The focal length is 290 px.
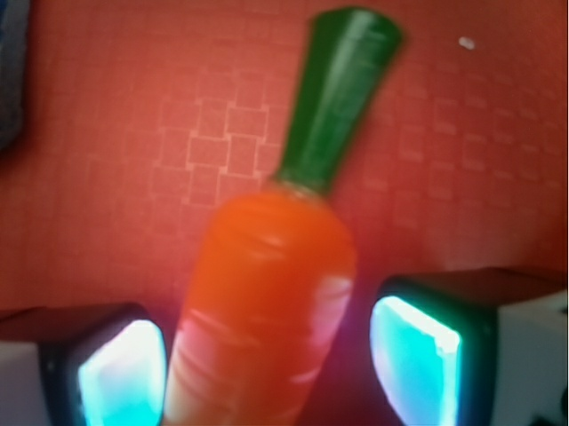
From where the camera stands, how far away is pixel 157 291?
2.78 inches

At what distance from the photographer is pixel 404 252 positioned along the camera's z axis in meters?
0.07

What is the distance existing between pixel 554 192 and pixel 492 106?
0.03 m

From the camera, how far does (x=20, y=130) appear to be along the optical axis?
0.07 meters

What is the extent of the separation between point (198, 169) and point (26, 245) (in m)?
0.05

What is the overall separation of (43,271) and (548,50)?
0.494 ft

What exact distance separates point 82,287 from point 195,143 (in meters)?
0.05

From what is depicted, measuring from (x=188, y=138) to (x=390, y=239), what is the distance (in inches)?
2.16

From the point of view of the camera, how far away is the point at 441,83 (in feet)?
0.23

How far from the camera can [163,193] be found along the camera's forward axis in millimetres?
71

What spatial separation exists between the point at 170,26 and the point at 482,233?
0.311 feet

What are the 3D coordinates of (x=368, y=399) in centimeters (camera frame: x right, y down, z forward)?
(2.4, 4.5, 6.9)

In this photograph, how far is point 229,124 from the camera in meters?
0.07

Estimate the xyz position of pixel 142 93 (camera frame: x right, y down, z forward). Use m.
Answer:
(-0.032, -0.031, 0.072)

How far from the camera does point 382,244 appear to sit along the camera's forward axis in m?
0.07

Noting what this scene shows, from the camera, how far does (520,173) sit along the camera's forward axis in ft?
0.23

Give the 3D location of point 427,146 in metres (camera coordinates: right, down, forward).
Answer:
(0.039, -0.017, 0.071)

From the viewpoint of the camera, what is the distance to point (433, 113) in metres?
0.07
